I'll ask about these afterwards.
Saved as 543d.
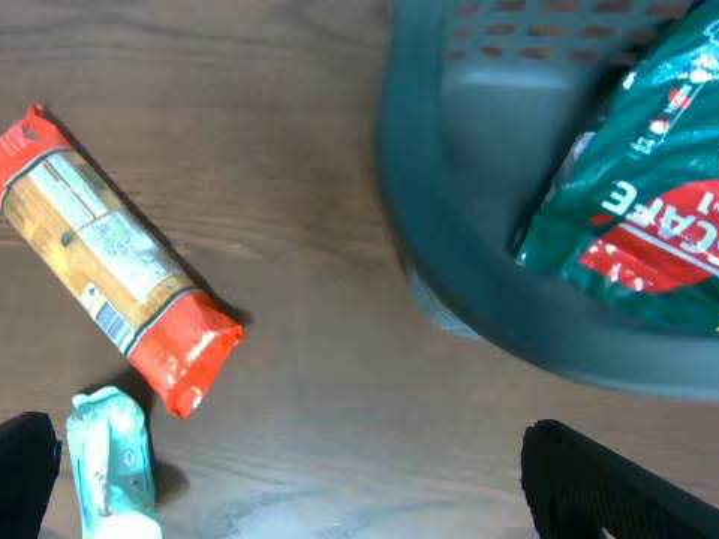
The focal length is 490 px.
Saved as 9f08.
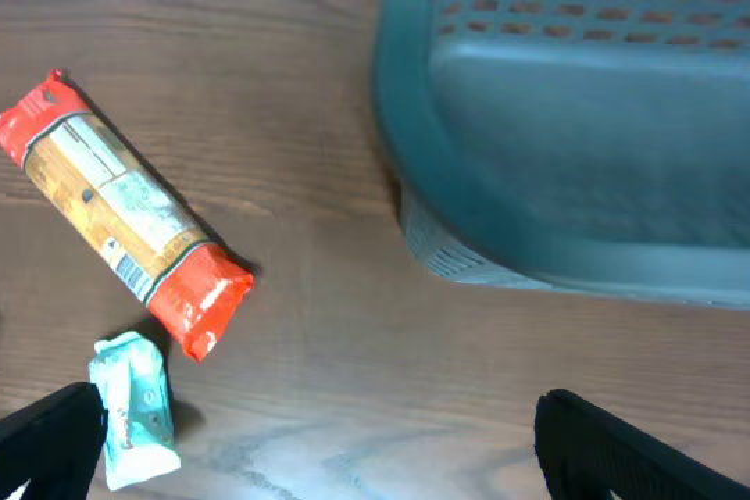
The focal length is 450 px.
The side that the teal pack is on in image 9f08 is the left.
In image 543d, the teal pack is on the right.
